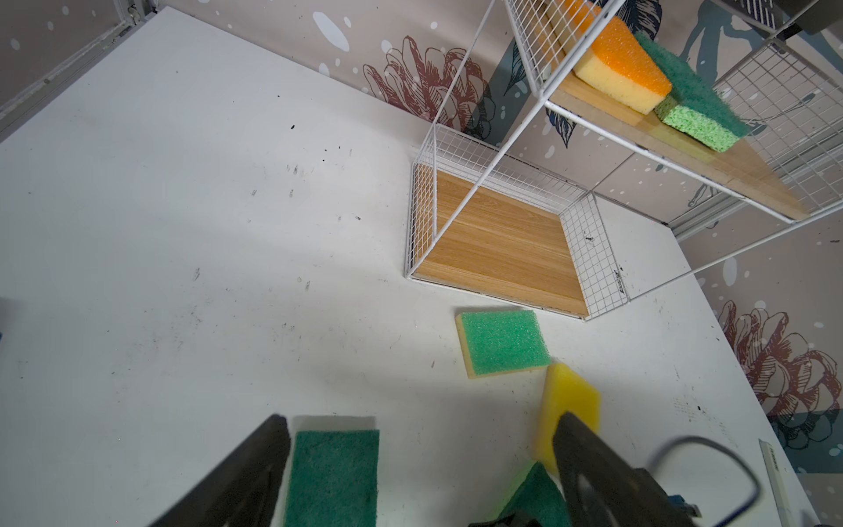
If you walked around to the far side and faced the camera, would the hidden dark green sponge at (332, 492) be on your left or right relative to the yellow sponge at (569, 394)?
right
Reading the picture like a line of English text, which of the hidden dark green sponge at (332, 492) or the yellow sponge at (569, 394) would you reach first?
the hidden dark green sponge
Suppose a haze effect is added that grows stronger toward the bottom of the picture; which of the hidden dark green sponge at (332, 492) or the yellow sponge at (569, 394) looks hazier?
the hidden dark green sponge
If the image is revealed gradually from the bottom up, which of the hidden dark green sponge at (332, 492) or the lighter green sponge at (502, 341) appears first?
the hidden dark green sponge
